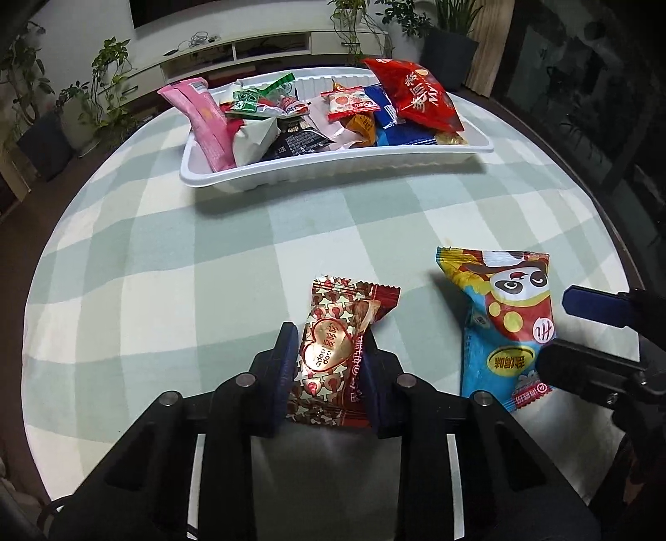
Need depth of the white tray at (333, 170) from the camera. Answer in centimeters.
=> 18.3 cm
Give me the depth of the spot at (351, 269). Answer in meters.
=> 0.151 m
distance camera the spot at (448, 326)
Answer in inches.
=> 5.2 in
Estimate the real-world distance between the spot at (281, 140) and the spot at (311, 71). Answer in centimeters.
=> 30.3 cm
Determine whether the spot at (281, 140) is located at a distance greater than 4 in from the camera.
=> Yes
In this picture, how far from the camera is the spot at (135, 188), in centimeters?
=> 18.4 cm
